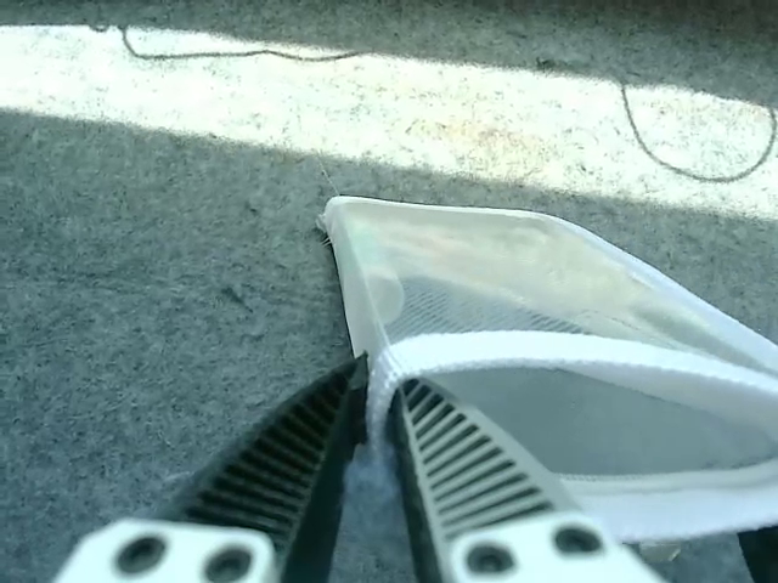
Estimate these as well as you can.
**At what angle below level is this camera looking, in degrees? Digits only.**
74

